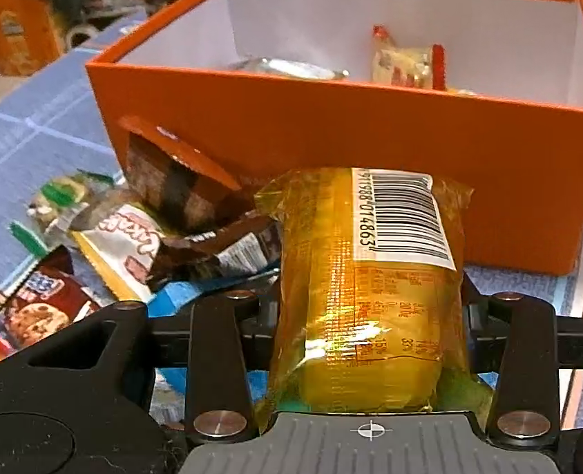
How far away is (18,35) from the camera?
5.014 feet

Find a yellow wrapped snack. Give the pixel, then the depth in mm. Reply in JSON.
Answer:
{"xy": [367, 273], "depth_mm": 106}

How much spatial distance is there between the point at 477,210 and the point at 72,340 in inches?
7.98

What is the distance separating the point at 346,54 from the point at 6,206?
308 mm

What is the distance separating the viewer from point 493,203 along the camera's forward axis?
0.757 feet

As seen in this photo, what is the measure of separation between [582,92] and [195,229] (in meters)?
0.234

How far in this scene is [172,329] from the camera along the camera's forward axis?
3.79 inches

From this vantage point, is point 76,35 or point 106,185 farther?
point 76,35

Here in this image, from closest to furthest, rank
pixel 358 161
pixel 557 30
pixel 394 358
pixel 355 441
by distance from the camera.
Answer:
pixel 355 441
pixel 394 358
pixel 358 161
pixel 557 30

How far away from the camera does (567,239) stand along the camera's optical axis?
230 millimetres

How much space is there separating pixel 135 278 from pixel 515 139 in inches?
7.74

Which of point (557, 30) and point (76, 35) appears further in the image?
point (76, 35)

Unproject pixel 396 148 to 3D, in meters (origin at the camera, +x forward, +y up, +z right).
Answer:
(0.231, 0.041, 0.048)

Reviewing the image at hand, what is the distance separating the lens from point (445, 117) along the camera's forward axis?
20.8 cm

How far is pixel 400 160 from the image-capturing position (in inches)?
9.24

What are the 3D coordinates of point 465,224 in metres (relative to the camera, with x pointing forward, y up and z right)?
(0.248, 0.005, 0.087)

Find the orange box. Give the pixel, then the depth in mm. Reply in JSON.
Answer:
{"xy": [354, 142], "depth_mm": 238}

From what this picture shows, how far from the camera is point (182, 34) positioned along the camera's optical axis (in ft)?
1.187

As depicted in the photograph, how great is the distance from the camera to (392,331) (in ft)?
0.315
